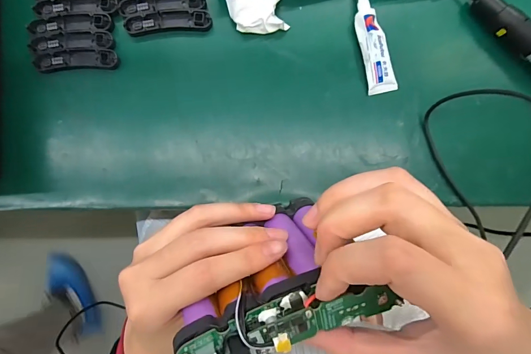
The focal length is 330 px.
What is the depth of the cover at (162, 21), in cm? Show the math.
Edges: (123, 26), (212, 19)
True span ≈ 12.4 cm
Apparent span = √((212 - 123)² + (26 - 19)²) = 89 px
Distance = focal length × true span / apparent span = 330 × 12.4 / 89 = 46.0 cm
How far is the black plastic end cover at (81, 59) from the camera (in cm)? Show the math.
Edges: (33, 62), (119, 58)
True span ≈ 12.3 cm
Apparent span = √((119 - 33)² + (62 - 58)²) = 86 px
Distance = focal length × true span / apparent span = 330 × 12.3 / 86 = 47.2 cm
